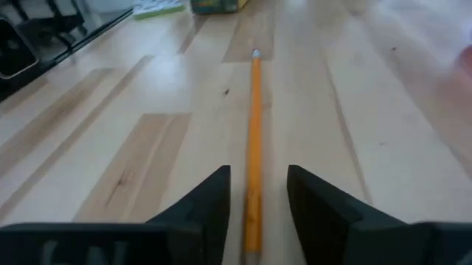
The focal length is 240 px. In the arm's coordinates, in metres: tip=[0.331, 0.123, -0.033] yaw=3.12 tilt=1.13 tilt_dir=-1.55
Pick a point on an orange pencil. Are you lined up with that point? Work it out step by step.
Orange pencil: pixel (253, 221)
Spot straight below the gripper: (259, 177)
Gap right in the image ≈ -0.004 m
Gap up in the image ≈ -0.021 m
Image right, in the arm's axes = (cos(yaw), sin(yaw)) = (cos(3.12), sin(3.12)) = (-1.000, 0.022)
Image up, in the arm's axes = (-sin(yaw), cos(yaw)) = (-0.022, -1.000)
Move = gap right × image right + gap up × image up = -0.004 × (-1.000, 0.022) + (-0.021) × (-0.022, -1.000) = (0.004, 0.021) m
New position = tip + move = (0.331, 0.123) + (0.004, 0.021) = (0.335, 0.144) m
Distance to move = √(0.004² + 0.021²) = 0.021 m
Lined up (within 0.02 m)? 0.021 ≥ 0.02, so no
